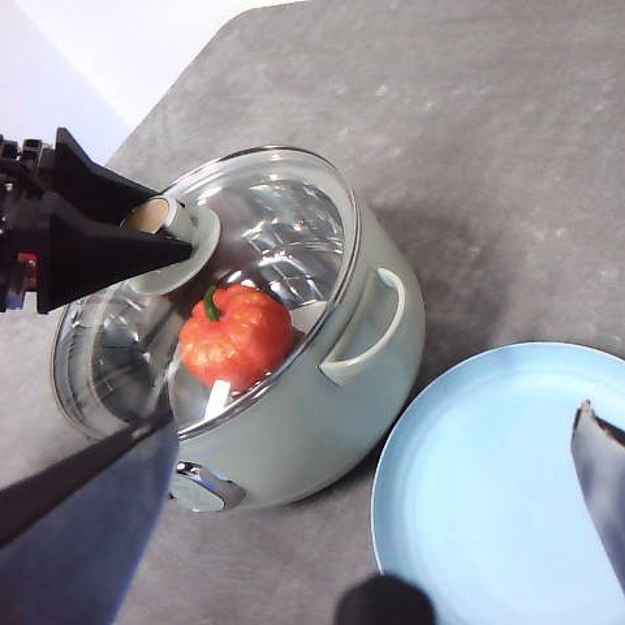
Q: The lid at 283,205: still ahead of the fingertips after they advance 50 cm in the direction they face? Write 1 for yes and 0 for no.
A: 0
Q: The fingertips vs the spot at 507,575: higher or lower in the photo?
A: higher
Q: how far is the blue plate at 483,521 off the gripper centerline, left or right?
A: 1.5 cm to the right
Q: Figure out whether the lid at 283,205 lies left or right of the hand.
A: left
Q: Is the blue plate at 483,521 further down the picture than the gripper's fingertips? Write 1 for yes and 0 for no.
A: 1
